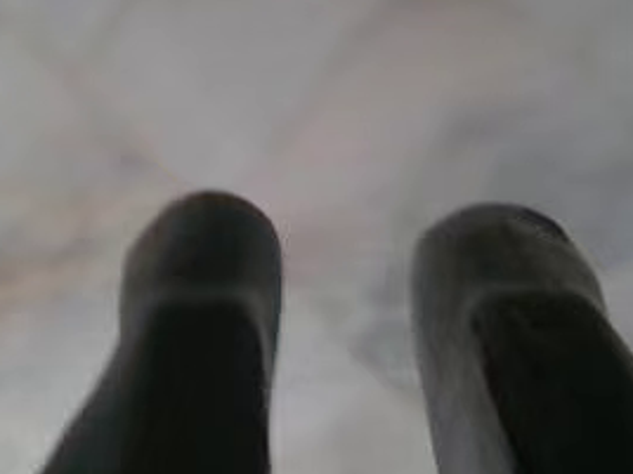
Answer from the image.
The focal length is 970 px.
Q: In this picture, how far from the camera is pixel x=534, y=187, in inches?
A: 24.3 in
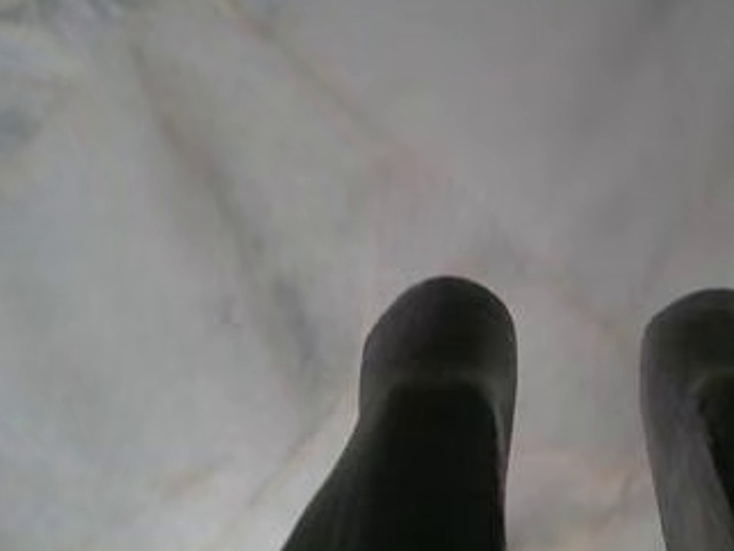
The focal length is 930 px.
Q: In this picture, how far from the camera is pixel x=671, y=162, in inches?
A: 22.9 in
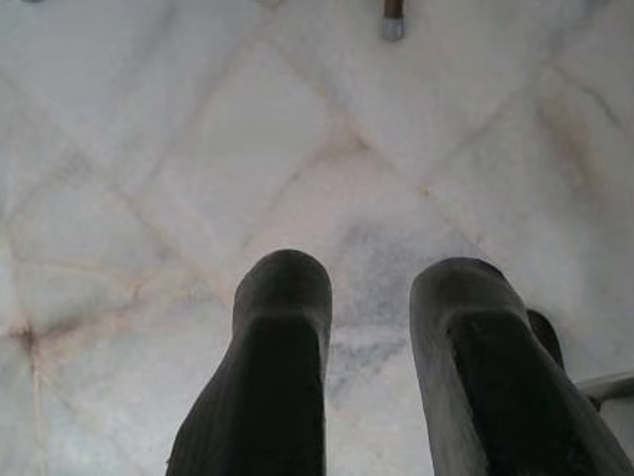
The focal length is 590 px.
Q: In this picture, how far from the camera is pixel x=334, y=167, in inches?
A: 25.7 in
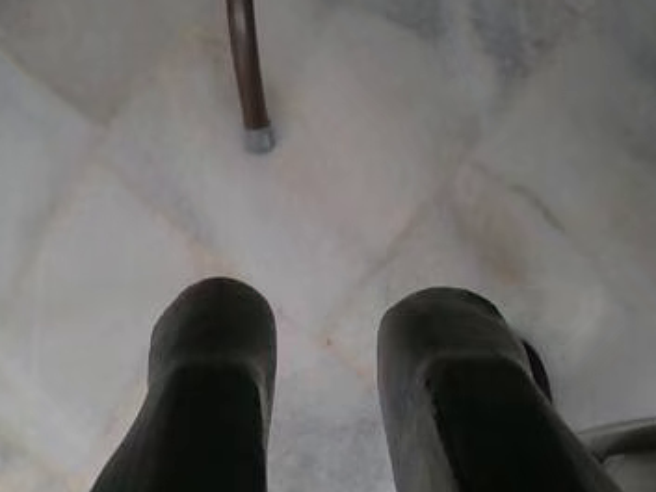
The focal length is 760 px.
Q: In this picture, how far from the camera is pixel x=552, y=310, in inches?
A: 24.7 in
